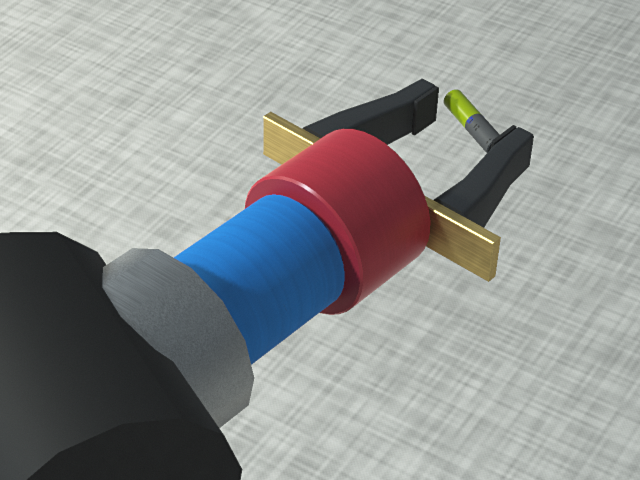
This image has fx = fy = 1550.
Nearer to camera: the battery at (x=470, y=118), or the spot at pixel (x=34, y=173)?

battery at (x=470, y=118)

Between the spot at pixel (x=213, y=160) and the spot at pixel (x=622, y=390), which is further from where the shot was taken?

spot at pixel (x=213, y=160)

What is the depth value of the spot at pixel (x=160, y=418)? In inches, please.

21.1

